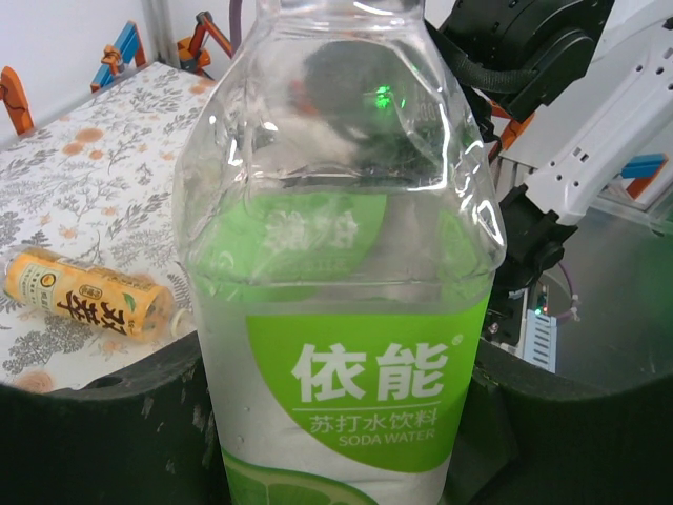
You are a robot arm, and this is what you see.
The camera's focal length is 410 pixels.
Does pixel (626, 117) or pixel (423, 377) sit farther from the camera?
That would be pixel (626, 117).
What's farther from the viewpoint: the amber bottle located at (89, 298) or pixel (202, 259)?
The amber bottle located at (89, 298) sits farther back.
camera to pixel (598, 231) distance pls
About 67.9 cm from the camera.
what is distance of pixel (538, 228) to the camera
Estimated at 45.8 cm.
Is it more than 8.5 cm from the camera to pixel (514, 407)? Return a boolean.
false
Range to pixel (127, 238)?
Its depth is about 54.1 cm.
